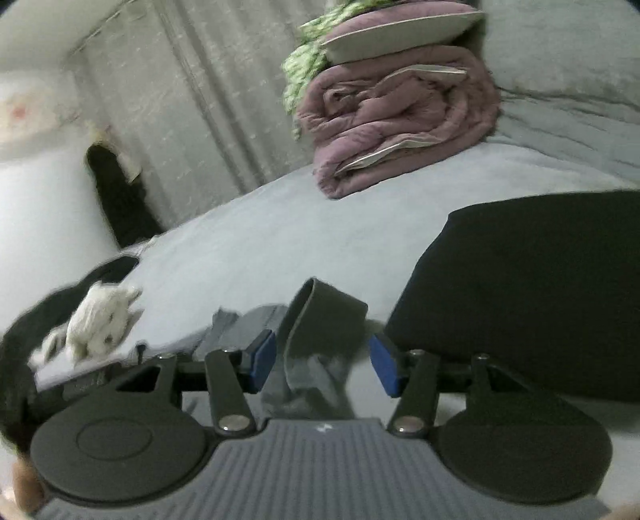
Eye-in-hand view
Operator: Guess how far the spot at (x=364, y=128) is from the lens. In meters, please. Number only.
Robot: 0.596
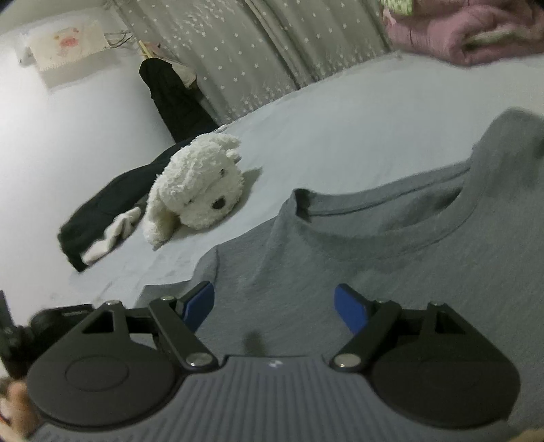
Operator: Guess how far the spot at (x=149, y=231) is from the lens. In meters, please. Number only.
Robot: 0.396
